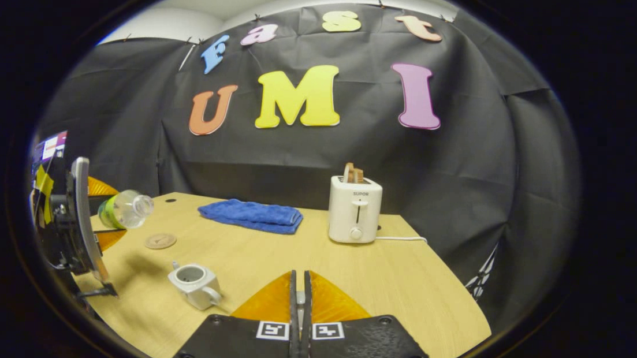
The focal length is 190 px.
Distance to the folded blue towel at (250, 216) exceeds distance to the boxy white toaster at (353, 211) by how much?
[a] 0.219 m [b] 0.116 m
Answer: b
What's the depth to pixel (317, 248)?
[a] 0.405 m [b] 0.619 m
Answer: a
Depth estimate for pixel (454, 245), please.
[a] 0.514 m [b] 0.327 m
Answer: a
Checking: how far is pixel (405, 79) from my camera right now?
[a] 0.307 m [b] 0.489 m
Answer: b
